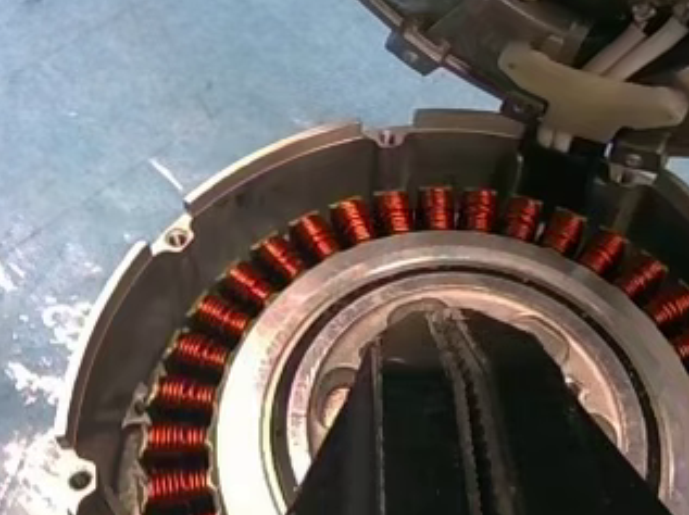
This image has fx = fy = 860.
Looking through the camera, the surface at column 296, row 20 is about 20.2 cm away.
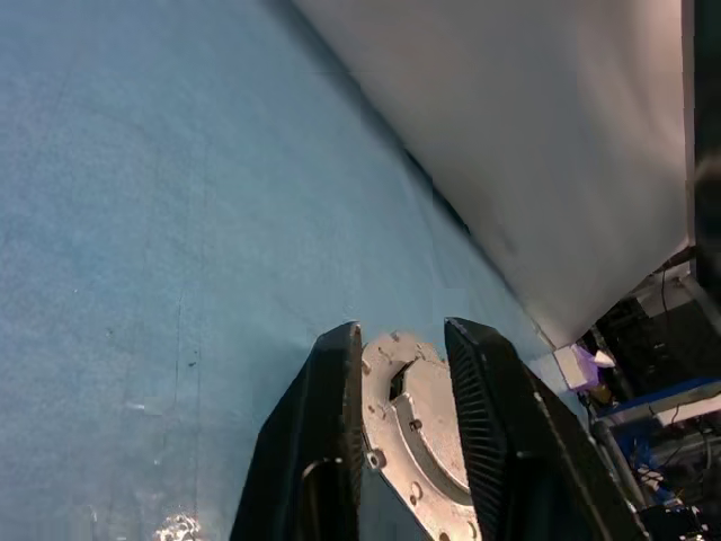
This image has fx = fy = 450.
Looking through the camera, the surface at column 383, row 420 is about 14.4 cm away.
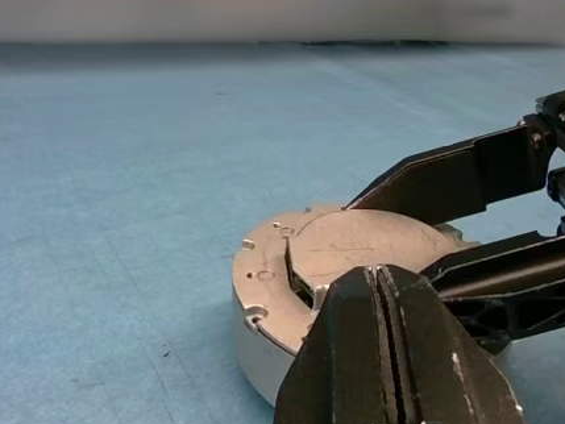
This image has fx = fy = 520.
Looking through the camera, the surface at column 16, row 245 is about 22.6 cm away.
